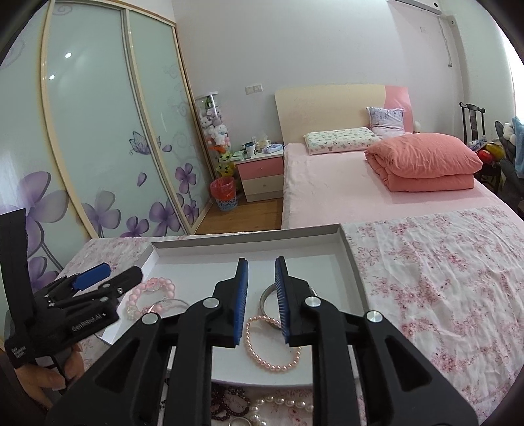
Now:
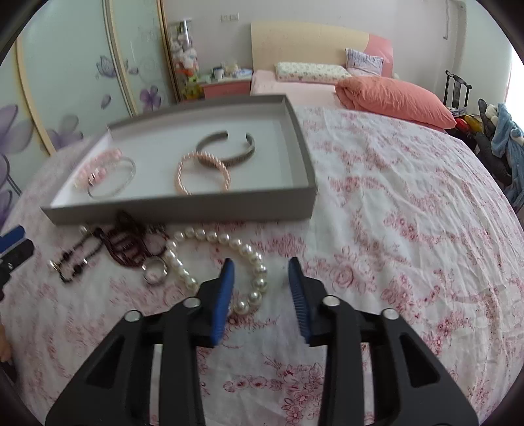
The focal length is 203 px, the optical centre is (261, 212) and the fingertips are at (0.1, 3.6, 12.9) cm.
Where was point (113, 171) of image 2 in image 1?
[169, 309]
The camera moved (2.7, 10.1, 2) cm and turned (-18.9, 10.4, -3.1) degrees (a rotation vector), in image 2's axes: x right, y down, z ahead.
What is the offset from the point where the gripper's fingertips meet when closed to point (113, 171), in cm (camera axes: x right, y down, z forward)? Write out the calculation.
Match in image 1: (169, 309)
Lens distortion: too large to triangulate
Depth by eye ≈ 21.7 cm
Right of the camera ≈ -20.2 cm
Down from the camera ≈ -5.6 cm
Offset = (right, down, depth) - fingertips = (-20.2, -5.6, 21.7) - (0.1, 3.6, 12.9) = (-20.3, -9.2, 8.8) cm
Between the fingers? no
